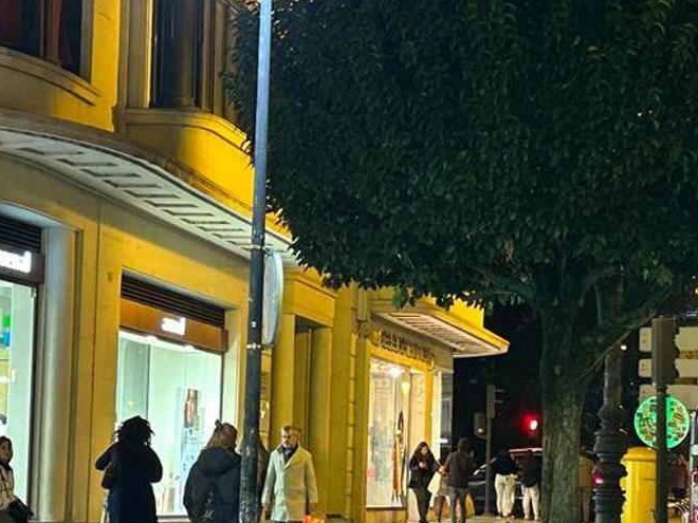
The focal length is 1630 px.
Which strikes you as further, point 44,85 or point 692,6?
point 44,85

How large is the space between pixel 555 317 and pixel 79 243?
19.0 ft

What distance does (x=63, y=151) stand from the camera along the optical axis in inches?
656

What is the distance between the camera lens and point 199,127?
19.6 meters

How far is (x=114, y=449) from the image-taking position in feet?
55.9

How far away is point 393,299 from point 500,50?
3509mm

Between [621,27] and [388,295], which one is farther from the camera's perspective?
[388,295]

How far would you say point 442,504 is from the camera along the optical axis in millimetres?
33290

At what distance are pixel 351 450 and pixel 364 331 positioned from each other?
220cm

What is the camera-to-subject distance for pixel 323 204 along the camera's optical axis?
15.3m

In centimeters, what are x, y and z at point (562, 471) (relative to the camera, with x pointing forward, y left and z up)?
(1550, -203, -201)

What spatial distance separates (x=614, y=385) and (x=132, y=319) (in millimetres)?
6041

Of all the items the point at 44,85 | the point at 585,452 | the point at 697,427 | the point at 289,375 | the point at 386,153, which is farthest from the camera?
the point at 585,452

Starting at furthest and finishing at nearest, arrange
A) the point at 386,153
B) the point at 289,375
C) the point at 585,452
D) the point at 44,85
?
the point at 585,452 → the point at 289,375 → the point at 44,85 → the point at 386,153

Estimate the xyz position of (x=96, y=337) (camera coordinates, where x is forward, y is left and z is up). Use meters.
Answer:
(18.92, 2.92, -0.88)

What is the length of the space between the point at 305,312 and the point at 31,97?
31.7 ft

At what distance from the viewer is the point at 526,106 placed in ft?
45.7

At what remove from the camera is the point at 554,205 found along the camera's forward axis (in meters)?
14.0

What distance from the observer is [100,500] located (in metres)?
19.0

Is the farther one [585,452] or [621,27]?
[585,452]

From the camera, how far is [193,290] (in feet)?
72.6

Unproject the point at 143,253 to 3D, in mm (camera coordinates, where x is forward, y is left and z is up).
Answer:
(20326, 2559, 105)

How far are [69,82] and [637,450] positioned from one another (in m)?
9.14
